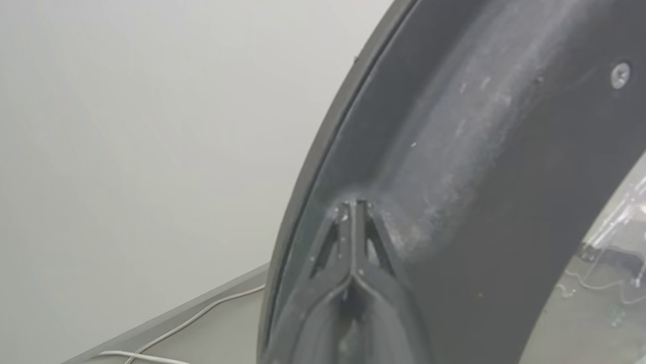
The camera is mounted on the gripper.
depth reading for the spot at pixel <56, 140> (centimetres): 58.7
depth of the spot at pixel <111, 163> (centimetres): 62.4
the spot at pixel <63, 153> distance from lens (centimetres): 59.5
